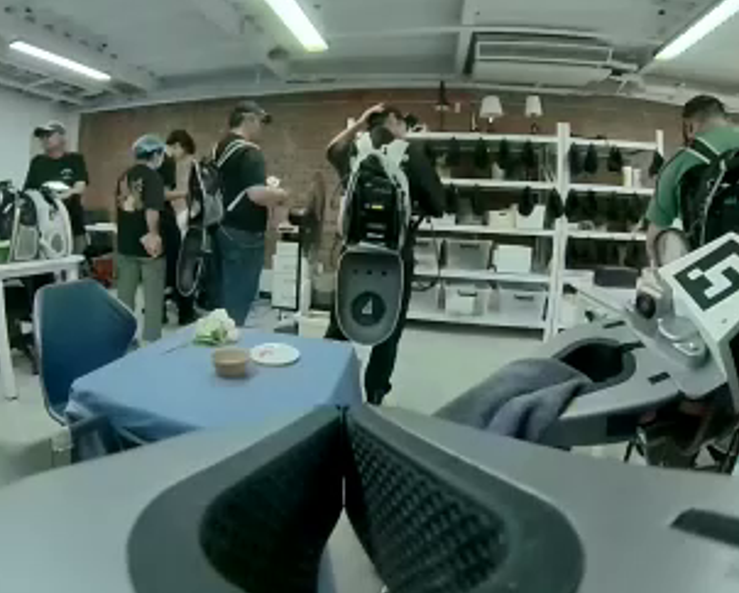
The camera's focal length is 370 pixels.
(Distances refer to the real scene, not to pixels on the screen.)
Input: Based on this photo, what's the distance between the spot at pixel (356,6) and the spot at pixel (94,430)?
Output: About 3.51 m apart.
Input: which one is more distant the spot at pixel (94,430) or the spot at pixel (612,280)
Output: Probably the spot at pixel (612,280).
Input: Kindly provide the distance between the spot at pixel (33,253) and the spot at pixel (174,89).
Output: Straight line: 3.72 m.
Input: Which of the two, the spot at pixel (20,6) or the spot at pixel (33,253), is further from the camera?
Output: It's the spot at pixel (20,6).
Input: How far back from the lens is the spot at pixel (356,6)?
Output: Somewhere near 2.65 m.
